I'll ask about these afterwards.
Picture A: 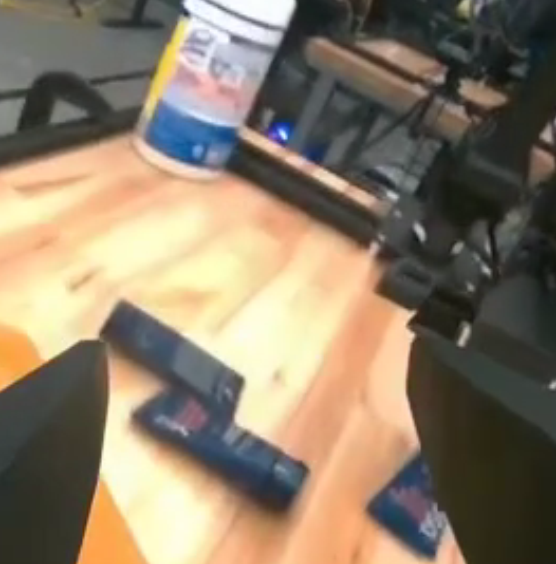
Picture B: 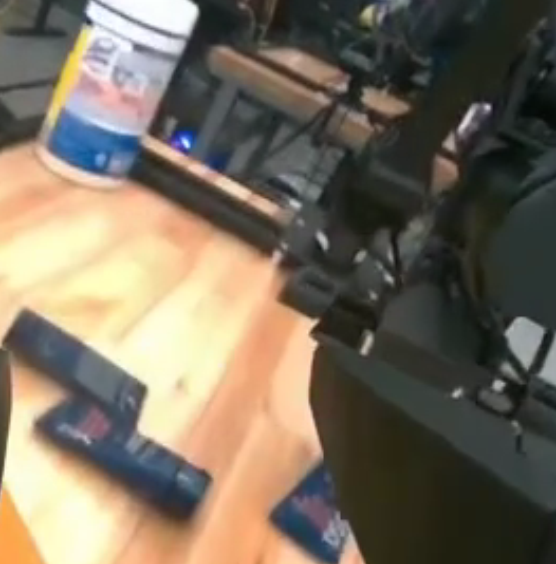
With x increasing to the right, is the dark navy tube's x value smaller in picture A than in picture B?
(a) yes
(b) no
(b) no
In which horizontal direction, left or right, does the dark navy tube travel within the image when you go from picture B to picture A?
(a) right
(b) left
(a) right
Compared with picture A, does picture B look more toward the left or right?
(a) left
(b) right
(b) right
